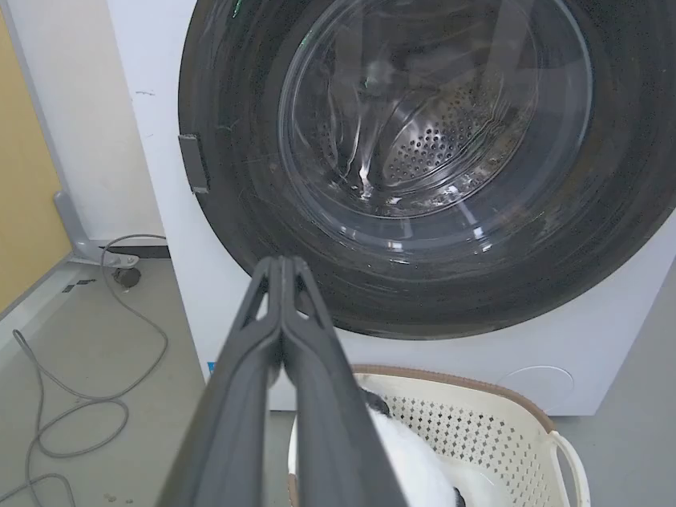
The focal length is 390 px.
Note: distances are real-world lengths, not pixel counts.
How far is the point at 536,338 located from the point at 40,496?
2.556 feet

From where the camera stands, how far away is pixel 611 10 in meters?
0.339

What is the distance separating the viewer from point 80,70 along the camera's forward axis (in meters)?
0.830

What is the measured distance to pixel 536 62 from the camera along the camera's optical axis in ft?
1.334

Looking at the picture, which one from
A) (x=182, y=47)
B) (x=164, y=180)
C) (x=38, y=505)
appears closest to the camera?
(x=182, y=47)

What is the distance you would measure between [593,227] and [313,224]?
29.8cm

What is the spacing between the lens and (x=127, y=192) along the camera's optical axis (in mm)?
994

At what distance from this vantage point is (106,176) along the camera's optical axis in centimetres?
97.0

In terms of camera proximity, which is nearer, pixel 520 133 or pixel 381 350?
pixel 520 133

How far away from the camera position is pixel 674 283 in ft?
3.208

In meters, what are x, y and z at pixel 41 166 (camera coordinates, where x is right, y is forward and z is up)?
(-0.742, 0.884, 0.218)

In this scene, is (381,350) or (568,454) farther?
(381,350)

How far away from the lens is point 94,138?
3.004 feet

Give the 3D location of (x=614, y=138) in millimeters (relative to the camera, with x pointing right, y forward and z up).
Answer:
(265, 400, 111)

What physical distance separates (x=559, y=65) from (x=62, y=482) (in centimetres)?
87.9

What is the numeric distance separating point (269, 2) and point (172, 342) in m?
0.731

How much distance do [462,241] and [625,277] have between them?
0.205 meters

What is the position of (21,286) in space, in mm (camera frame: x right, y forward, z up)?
(-764, 851, -82)

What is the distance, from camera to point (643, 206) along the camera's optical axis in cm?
41.2

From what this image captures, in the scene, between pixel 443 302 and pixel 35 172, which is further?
pixel 35 172

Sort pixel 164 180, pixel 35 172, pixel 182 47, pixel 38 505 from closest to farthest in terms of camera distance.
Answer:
1. pixel 182 47
2. pixel 164 180
3. pixel 38 505
4. pixel 35 172

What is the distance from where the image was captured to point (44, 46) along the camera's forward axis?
31.43 inches

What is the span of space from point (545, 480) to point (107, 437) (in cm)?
66.7
